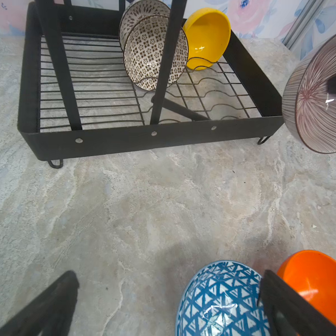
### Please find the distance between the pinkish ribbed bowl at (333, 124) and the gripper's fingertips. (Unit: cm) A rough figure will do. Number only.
27

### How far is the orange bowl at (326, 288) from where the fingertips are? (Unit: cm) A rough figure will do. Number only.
26

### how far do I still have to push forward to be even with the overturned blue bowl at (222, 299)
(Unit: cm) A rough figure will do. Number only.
7

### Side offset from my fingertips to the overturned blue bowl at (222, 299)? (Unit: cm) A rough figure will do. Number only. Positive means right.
6

